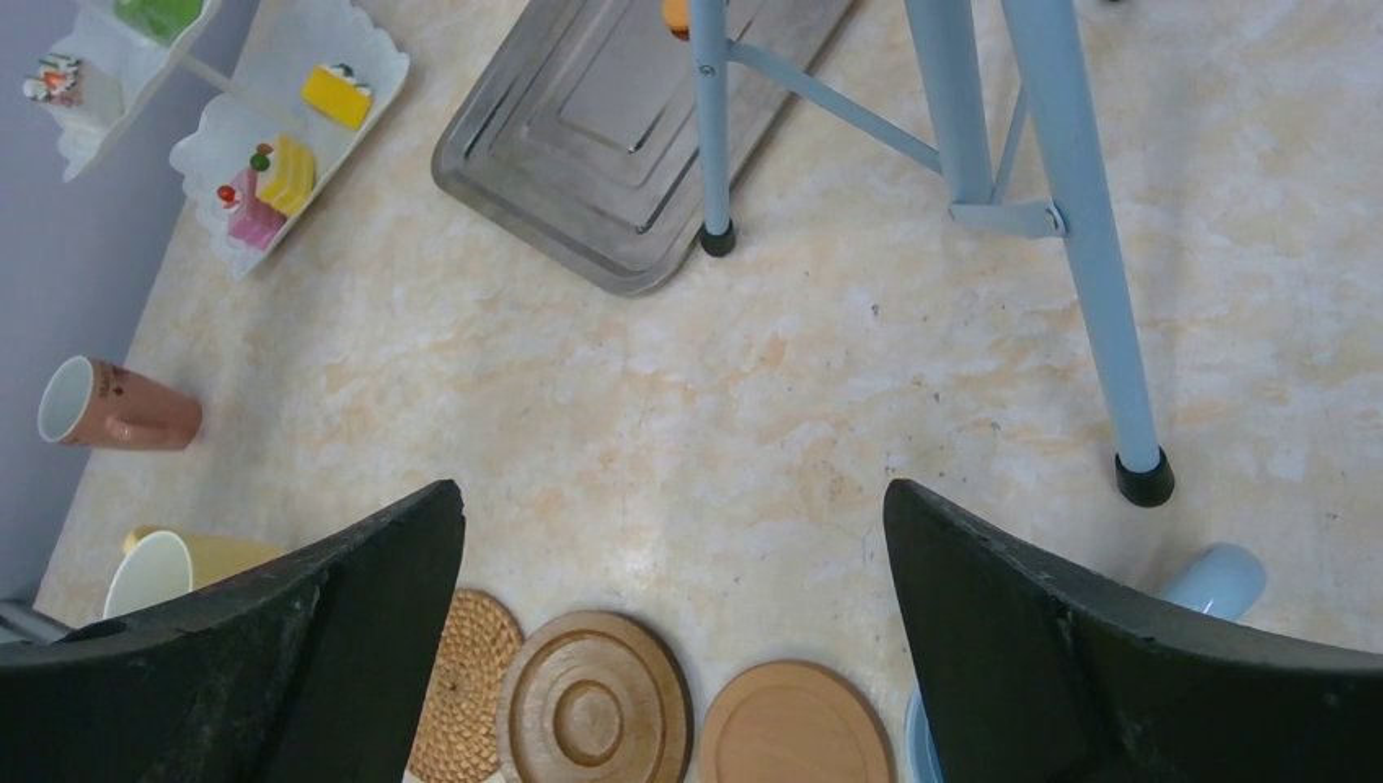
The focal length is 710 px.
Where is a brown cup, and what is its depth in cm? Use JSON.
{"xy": [108, 408], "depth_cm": 53.0}
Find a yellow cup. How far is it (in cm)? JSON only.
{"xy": [175, 561], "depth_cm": 40.4}
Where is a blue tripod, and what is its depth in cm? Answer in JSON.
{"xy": [1073, 219], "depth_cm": 18.8}
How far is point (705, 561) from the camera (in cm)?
36.4
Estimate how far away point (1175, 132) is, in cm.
32.1
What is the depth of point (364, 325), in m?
0.539
